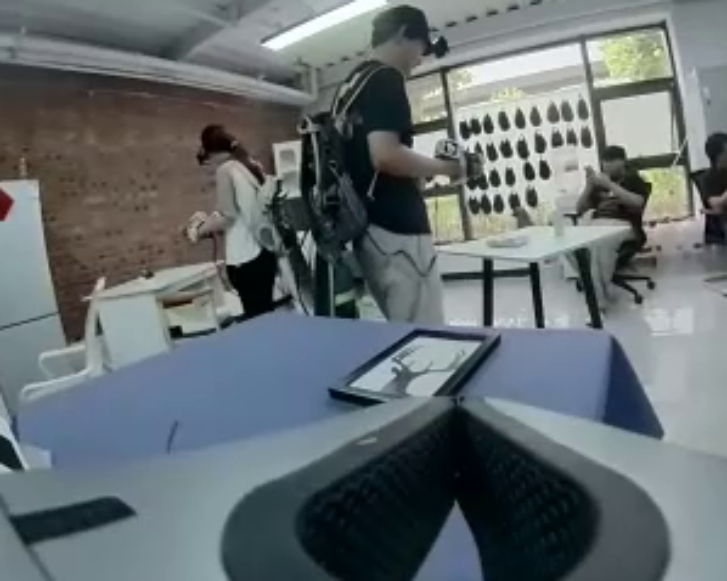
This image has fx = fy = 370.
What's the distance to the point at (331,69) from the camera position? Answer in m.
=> Measured from the camera, the point at (331,69) is 4.30 meters away.
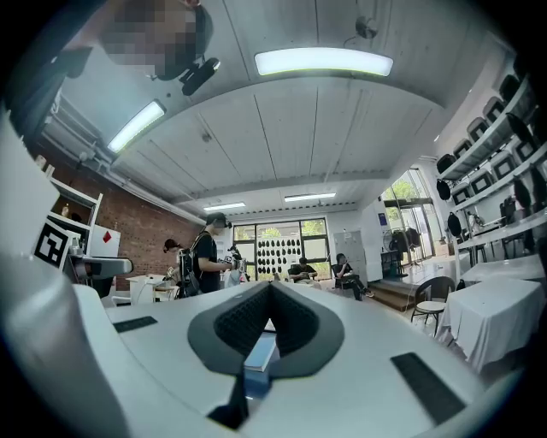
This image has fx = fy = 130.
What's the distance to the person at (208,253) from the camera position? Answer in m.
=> Measured from the camera, the person at (208,253) is 1.16 meters away.
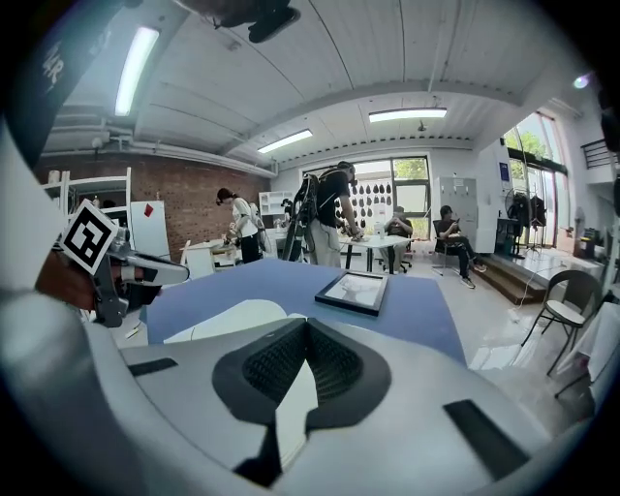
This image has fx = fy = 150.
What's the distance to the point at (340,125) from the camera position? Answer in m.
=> Measured from the camera, the point at (340,125) is 2.43 meters away.
